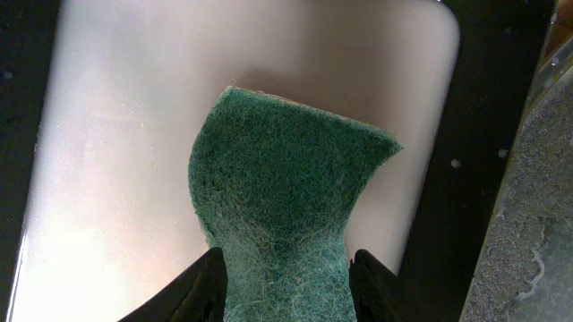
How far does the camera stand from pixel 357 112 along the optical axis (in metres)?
0.13

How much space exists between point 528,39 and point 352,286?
0.10m

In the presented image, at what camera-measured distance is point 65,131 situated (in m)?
0.13

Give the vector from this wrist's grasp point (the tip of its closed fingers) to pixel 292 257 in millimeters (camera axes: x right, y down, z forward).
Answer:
(2, 2, 12)

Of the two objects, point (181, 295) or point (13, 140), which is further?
point (13, 140)

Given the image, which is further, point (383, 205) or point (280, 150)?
point (383, 205)

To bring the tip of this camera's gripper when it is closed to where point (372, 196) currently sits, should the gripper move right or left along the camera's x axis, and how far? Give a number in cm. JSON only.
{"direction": "right", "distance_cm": 3.8}

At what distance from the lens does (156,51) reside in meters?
0.12

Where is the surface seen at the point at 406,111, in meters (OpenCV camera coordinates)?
(0.051, -0.022, 0.126)

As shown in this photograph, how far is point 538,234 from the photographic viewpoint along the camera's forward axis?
13.1 centimetres

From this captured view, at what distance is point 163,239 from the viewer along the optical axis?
0.434 feet

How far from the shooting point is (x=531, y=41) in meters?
0.09

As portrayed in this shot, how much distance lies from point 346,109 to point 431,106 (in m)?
0.04

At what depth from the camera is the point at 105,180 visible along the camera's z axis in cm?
13.0

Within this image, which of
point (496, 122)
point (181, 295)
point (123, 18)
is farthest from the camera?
point (123, 18)

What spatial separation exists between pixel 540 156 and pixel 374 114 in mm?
77

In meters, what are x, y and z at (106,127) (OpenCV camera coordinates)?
(-0.081, -0.015, 0.128)

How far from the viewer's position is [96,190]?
0.13 metres

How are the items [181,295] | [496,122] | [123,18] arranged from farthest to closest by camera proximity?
[123,18] → [496,122] → [181,295]

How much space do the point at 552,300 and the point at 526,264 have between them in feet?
0.07

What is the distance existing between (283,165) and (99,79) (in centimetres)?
9.2

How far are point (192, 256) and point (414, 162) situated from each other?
109 mm

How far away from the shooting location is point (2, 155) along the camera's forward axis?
11.5cm

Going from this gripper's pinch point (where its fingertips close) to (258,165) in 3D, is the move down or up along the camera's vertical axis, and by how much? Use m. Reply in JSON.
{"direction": "up", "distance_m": 0.032}

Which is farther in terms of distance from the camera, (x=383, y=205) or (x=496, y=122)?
(x=383, y=205)

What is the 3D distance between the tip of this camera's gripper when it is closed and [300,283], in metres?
0.02

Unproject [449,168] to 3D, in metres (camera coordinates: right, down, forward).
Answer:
(0.064, 0.003, 0.116)
